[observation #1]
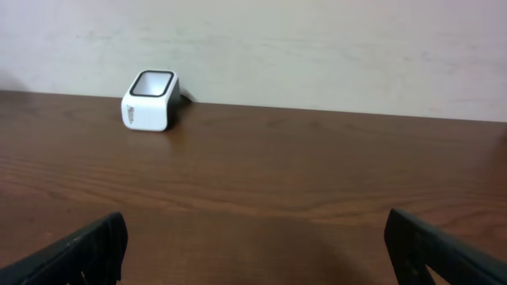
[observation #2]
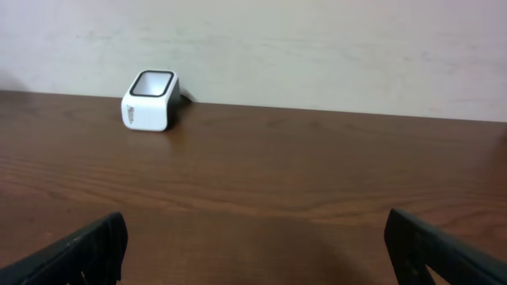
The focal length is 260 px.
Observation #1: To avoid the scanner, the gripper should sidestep right.
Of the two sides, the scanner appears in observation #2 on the left.
